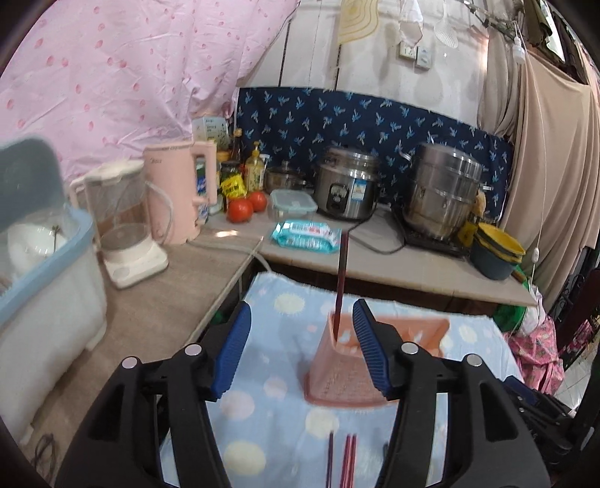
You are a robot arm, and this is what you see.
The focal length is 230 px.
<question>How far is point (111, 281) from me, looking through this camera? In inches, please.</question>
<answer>13.2 inches.</answer>
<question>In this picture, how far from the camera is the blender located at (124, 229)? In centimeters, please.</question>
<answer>36.5 centimeters.</answer>
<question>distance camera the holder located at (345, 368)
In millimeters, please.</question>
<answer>230 millimeters.</answer>
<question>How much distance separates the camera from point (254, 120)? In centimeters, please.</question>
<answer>101.4 centimeters.</answer>
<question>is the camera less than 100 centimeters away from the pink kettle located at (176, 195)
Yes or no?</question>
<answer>Yes.</answer>
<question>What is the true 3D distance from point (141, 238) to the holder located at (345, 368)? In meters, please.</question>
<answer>0.452 meters.</answer>
